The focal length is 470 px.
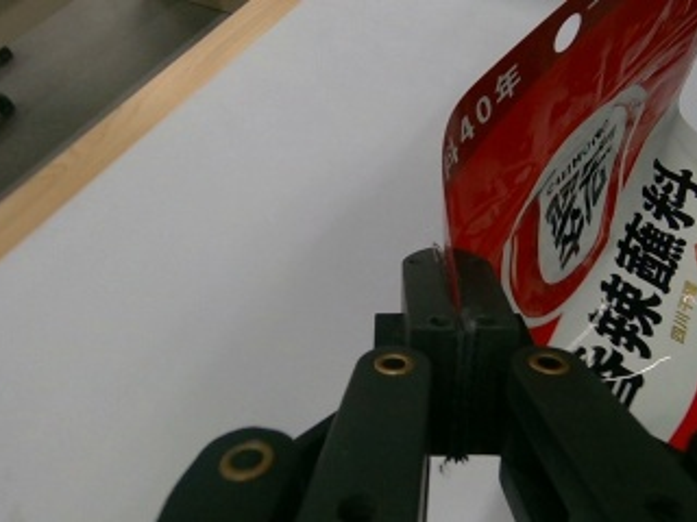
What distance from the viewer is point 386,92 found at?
0.354m

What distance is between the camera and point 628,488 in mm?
47

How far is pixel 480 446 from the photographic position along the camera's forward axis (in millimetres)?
82

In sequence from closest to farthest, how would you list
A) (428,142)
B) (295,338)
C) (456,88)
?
(295,338) < (428,142) < (456,88)

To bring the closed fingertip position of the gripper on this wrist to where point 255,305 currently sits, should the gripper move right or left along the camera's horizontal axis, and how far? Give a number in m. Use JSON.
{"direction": "left", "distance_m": 0.073}

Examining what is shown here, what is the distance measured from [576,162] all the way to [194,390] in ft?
0.715

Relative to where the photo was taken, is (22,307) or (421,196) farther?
(22,307)

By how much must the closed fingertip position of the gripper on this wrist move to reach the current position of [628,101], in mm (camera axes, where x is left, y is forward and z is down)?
(-74, 38, -61)

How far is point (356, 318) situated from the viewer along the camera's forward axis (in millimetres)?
260

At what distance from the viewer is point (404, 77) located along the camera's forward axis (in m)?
0.359

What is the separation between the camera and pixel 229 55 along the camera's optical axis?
459 millimetres

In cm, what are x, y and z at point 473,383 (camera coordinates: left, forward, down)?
(-2.2, 8.0, 2.1)

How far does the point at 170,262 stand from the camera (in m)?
0.313

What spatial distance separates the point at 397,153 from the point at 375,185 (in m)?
0.031

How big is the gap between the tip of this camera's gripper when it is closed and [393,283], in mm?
155

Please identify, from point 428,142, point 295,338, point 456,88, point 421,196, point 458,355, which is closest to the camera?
point 458,355

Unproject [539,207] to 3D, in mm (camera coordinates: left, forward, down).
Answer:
(-57, 137, -16)

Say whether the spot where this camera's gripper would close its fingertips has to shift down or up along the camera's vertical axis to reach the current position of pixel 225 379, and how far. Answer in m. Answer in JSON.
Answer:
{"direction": "down", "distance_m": 0.056}

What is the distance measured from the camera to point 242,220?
1.042ft

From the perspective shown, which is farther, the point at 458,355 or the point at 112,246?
the point at 112,246

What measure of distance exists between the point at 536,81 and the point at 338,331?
18.1cm

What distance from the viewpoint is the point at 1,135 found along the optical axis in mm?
1544

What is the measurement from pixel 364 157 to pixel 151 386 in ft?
0.626

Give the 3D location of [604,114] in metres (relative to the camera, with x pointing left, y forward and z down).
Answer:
(-0.080, 0.140, -0.046)

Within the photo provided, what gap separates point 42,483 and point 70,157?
280mm

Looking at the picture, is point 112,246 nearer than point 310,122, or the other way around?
point 112,246

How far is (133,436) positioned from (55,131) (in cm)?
153.9
